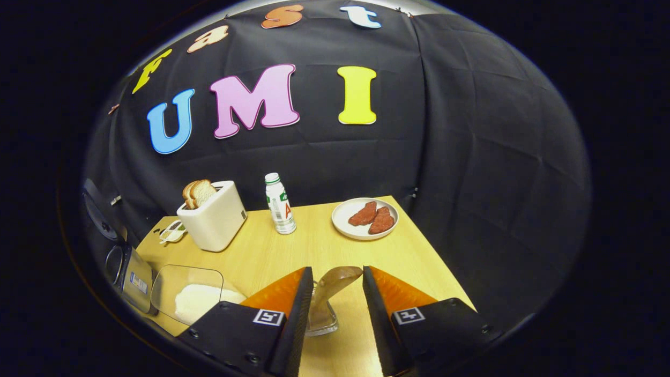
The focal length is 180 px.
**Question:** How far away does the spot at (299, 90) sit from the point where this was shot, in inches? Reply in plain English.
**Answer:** From the lens, the spot at (299, 90) is about 22.5 in away.

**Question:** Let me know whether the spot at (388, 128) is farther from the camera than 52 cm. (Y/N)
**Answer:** Y

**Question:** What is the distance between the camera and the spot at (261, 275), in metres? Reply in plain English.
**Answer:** The camera sees the spot at (261, 275) at a depth of 0.342 m.

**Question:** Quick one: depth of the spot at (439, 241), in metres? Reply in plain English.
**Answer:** In camera coordinates, the spot at (439, 241) has a depth of 0.763 m.

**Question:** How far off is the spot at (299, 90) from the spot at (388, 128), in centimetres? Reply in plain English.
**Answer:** Taking depth into account, the spot at (388, 128) and the spot at (299, 90) are 43.0 cm apart.

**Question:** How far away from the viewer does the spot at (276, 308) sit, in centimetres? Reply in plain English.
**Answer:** The camera sees the spot at (276, 308) at a depth of 6.9 cm.

